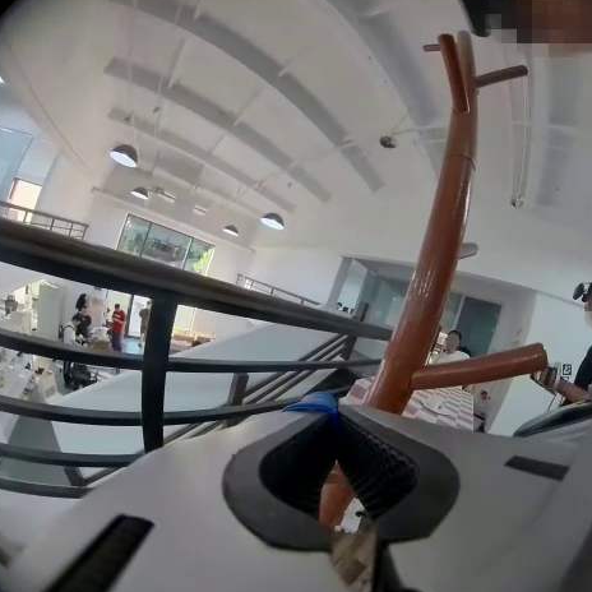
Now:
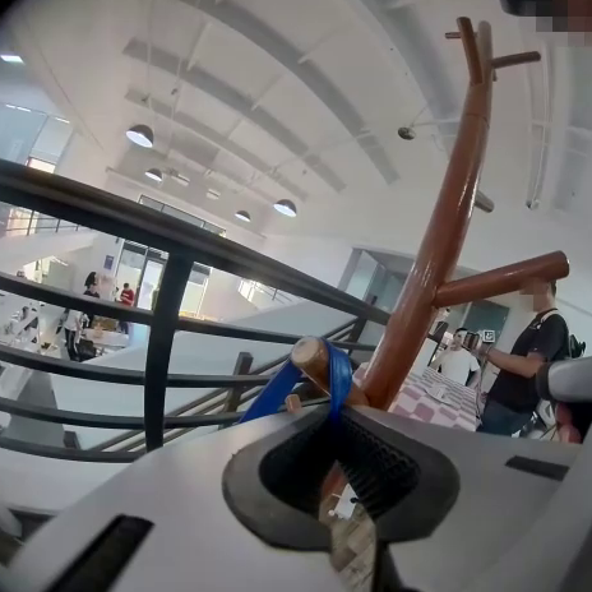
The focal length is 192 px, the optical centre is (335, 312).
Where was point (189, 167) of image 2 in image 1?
[175, 184]
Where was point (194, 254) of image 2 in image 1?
[181, 298]
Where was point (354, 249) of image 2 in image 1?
[343, 258]
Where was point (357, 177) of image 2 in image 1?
[343, 187]
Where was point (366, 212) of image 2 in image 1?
[353, 221]
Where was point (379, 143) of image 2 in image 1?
[362, 153]
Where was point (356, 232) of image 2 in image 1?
[345, 242]
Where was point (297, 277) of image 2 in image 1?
[286, 307]
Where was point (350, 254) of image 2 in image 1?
[340, 263]
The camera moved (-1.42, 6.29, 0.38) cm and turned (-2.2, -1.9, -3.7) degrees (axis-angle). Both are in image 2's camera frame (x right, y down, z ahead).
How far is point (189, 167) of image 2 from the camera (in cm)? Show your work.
In image 1: (175, 184)
Lens distortion: too large to triangulate
Depth ≈ 360.1 cm
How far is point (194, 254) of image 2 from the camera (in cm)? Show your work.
In image 1: (181, 298)
Lens distortion: too large to triangulate
Depth ≈ 36.3 cm
